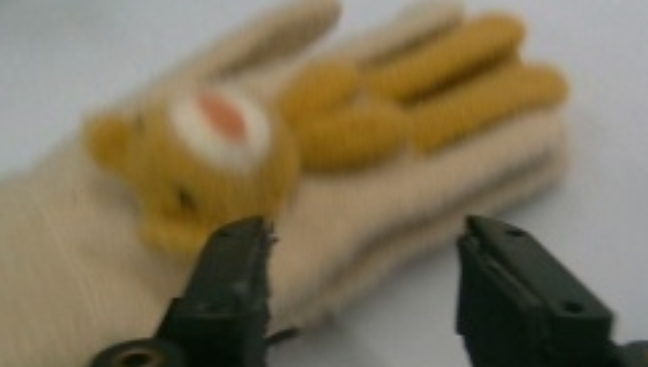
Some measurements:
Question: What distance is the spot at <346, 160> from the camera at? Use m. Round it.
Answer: Around 0.16 metres.

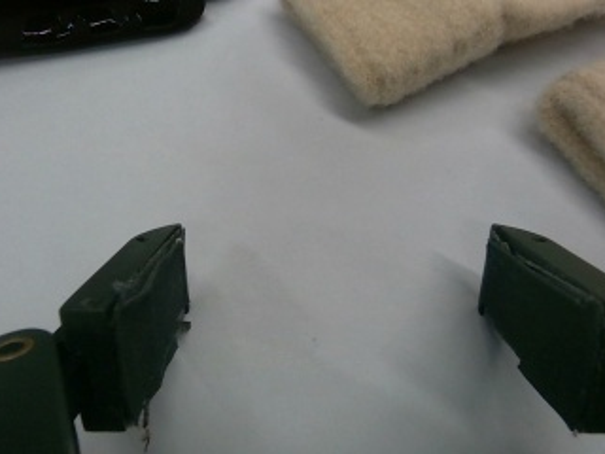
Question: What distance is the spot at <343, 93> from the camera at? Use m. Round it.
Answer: Around 0.14 metres.

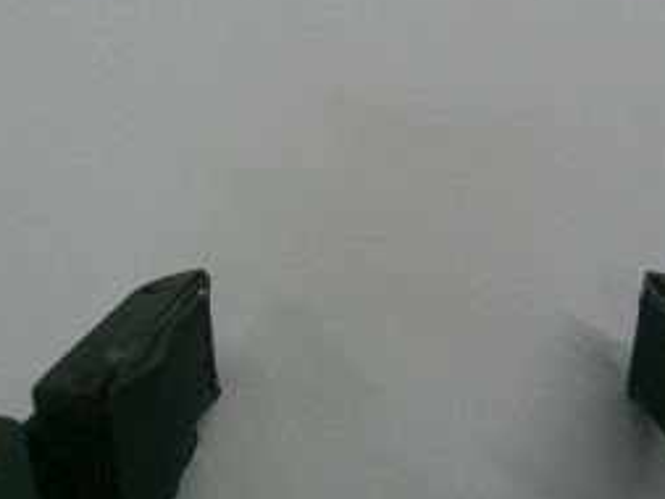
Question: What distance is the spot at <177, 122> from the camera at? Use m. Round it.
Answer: Around 0.14 metres.

